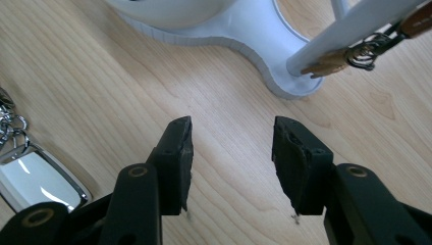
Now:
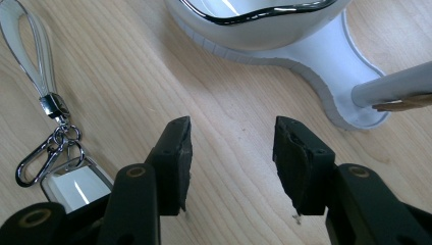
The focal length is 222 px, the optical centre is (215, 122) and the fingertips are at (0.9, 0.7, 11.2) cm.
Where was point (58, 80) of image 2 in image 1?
[0, 73]
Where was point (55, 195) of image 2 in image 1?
[4, 184]
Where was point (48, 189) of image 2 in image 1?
out of view
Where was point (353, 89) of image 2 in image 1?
[287, 60]
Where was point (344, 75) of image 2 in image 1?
[278, 47]
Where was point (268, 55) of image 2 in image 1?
[203, 34]
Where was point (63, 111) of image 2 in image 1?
[6, 102]
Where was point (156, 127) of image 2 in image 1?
[103, 111]
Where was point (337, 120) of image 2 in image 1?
[276, 90]
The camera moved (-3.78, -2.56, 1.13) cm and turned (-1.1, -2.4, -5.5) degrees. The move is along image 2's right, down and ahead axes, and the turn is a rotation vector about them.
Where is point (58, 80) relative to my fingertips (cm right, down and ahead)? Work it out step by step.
Match in image 1: (0, 73)
Lens distortion: small
With the camera's turn undone = (0, 73) rotated by (1.1, 2.4, 5.5) degrees = (22, 51)
Shift in x = 22 − 58 = -36 px
Pixels from centre = 22 − 215 = -193 px
Depth = (focal length × move right − pixels from centre × move ahead) ÷ shift = (222 × (-3.78) − (-193) × 1.13) ÷ (-36) = (-839.16 − (-218.09)) ÷ (-36) = -621.07 ÷ (-36) = 17.3 cm
Right of the camera = (x − centre x) × depth ÷ focal length = (58 − 215) × 17.3 ÷ 222 = -12.2 cm
Down from the camera = (y − centre y) × depth ÷ focal length = (80 − 122) × 17.3 ÷ 222 = -3.3 cm
Offset = (right, down, depth) − fingertips = (-12.2, -3.3, 17.3) − (0.9, 0.7, 11.2) = (-13.1, -4.0, 6.1) cm
If I closed now, would that point be between the fingertips? no
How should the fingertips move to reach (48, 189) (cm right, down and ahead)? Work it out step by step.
Match in image 1: out of view, so can't triangulate
Depth by eye ≈ 15.3 cm
Right of the camera = (x − centre x) × depth ÷ focal length = (48 − 215) × 15.3 ÷ 222 = -11.5 cm
Down from the camera = (y − centre y) × depth ÷ focal length = (189 − 122) × 15.3 ÷ 222 = 4.6 cm
Offset = (right, down, depth) − fingertips = (-11.5, 4.6, 15.3) − (0.9, 0.7, 11.2) = (-12.4, 3.9, 4.1) cm
If I closed now, would that point be between the fingertips? no
